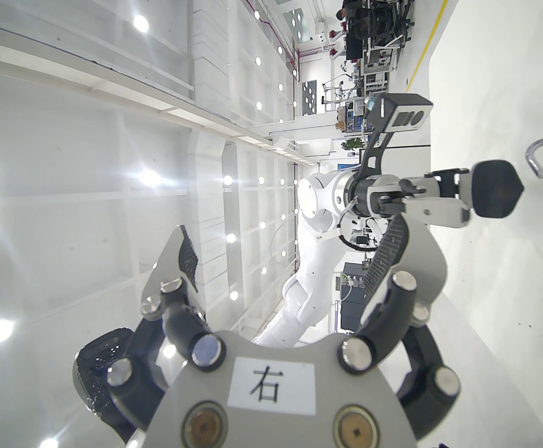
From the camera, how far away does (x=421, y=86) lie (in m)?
2.796

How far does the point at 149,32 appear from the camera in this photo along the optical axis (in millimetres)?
2806

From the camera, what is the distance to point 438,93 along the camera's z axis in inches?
18.25

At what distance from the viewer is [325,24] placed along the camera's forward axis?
5417 mm

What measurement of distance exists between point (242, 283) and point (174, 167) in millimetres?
3008

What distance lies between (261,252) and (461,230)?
547.3 cm

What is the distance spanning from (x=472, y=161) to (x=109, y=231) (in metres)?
3.938

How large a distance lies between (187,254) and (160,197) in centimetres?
408.9

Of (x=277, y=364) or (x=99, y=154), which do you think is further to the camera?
(x=99, y=154)

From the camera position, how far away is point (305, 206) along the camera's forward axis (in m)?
0.374

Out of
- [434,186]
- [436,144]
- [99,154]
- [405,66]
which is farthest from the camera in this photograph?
[405,66]

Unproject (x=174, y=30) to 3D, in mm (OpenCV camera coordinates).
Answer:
(-1766, -3203, 3203)

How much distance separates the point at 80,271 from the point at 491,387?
4.529 m

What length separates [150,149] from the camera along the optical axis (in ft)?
10.784

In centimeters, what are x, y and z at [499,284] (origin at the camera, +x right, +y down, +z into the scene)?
(30.8, 9.3, 26.6)

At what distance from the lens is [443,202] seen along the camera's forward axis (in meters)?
0.176

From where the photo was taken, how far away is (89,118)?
2516 millimetres

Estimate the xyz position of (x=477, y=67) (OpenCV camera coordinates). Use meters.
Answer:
(0.315, -0.239, 0.295)

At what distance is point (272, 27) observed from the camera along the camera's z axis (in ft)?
17.098

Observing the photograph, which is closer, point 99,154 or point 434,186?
point 434,186

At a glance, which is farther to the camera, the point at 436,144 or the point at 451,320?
the point at 451,320

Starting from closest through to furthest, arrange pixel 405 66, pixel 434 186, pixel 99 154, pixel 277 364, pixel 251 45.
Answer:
1. pixel 277 364
2. pixel 434 186
3. pixel 99 154
4. pixel 405 66
5. pixel 251 45

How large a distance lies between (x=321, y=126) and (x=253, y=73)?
6.899ft
